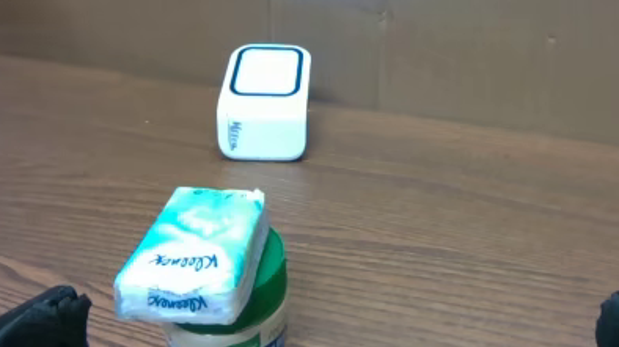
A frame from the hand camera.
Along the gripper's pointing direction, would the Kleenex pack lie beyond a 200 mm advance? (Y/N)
N
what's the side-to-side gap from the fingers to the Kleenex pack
70 mm left
